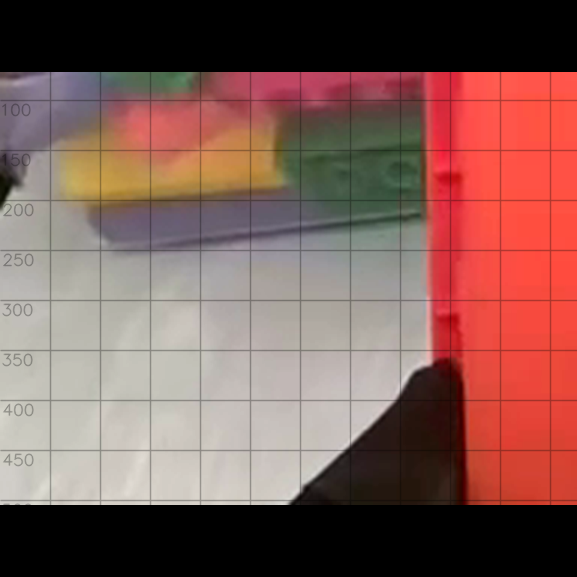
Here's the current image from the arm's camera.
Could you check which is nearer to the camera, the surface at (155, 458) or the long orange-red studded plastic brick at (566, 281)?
The long orange-red studded plastic brick at (566, 281)
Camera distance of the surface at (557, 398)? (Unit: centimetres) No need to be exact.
8 cm
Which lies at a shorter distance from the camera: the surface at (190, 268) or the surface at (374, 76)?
The surface at (374, 76)
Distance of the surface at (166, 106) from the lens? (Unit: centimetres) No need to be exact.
27 cm
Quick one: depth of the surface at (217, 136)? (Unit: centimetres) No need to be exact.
28 cm
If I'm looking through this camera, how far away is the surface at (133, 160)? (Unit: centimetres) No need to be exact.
30 cm
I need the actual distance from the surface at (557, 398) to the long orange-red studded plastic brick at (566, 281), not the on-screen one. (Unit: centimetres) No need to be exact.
1 cm
